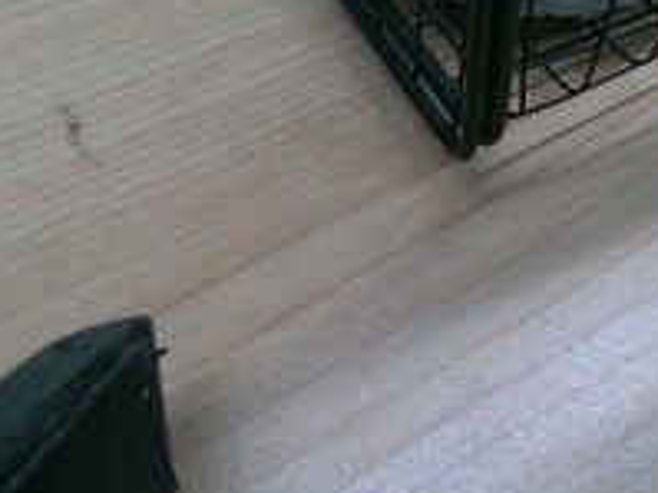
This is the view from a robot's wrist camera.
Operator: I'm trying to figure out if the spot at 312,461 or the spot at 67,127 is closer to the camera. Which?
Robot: the spot at 312,461
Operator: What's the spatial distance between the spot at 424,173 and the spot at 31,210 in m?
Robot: 0.066 metres
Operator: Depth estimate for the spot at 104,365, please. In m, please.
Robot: 0.078 metres
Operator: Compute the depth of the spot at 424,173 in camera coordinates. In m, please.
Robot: 0.122 metres
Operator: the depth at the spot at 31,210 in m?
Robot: 0.128 metres
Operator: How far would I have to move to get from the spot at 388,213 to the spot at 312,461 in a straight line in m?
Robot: 0.042 metres
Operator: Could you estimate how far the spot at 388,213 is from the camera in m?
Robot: 0.119 metres
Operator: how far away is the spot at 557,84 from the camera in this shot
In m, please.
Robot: 0.128 metres
